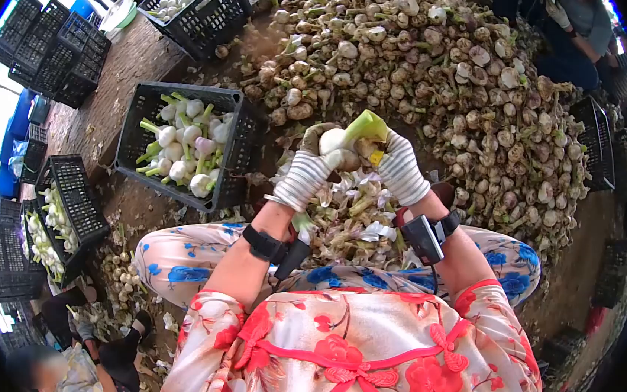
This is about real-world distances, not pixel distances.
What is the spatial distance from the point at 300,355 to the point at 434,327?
13.8 cm

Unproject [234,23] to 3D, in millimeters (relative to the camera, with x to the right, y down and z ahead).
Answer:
(-280, -611, 605)

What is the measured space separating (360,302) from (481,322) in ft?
0.53

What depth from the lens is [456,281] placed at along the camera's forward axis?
0.917 ft

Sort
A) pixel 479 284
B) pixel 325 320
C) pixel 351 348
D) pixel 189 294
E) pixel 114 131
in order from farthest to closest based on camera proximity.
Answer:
pixel 114 131
pixel 189 294
pixel 479 284
pixel 325 320
pixel 351 348

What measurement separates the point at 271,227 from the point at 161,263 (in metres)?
0.20

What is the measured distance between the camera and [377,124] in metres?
0.28

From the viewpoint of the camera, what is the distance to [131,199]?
72.6cm

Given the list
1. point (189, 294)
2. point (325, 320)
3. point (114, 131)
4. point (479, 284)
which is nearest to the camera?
point (325, 320)

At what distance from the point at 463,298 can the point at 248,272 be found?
31.4cm

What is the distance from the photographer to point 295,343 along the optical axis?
0.585 ft

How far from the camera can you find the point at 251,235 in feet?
1.02

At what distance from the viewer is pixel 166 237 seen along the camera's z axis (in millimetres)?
337

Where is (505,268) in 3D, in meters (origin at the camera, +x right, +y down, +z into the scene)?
(0.351, 0.139, 0.292)

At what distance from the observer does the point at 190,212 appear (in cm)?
71.4

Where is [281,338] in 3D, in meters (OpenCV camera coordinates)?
(-0.031, 0.141, 0.192)

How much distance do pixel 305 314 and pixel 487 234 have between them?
16.33 inches

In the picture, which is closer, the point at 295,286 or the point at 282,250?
the point at 282,250

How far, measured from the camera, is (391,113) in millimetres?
654

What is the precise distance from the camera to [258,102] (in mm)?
700

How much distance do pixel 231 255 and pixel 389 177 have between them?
0.801 feet

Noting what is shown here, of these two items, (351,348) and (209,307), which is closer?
(351,348)
